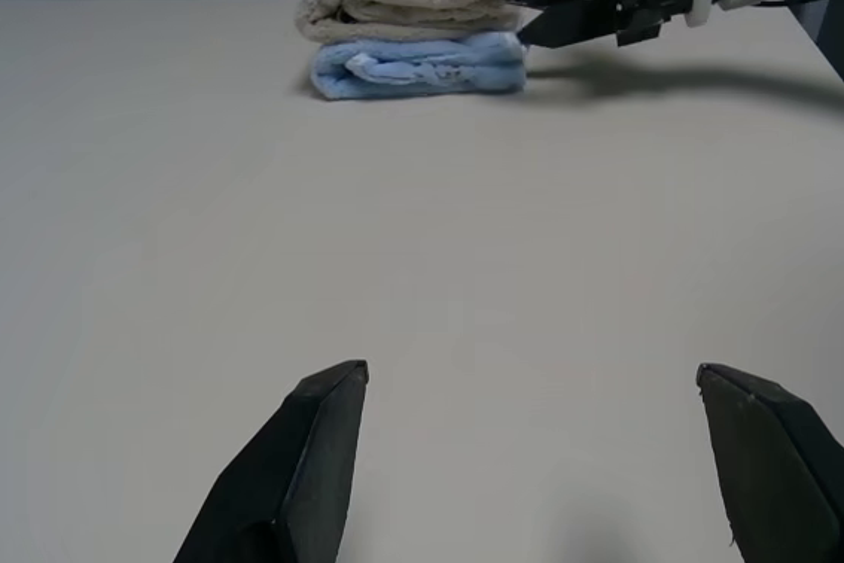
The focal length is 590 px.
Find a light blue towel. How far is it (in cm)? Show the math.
Location: (480, 63)
Opposite edges: (311, 70), (522, 61)
Apparent size = √((522 - 311)² + (70 - 61)²) = 211 px
Physical size ≈ 17.7 cm
Distance = focal length × physical size / apparent size = 590 × 17.7 / 211 = 49.5 cm
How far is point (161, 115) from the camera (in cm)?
49.4
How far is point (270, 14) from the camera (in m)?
0.748
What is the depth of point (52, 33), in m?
0.731
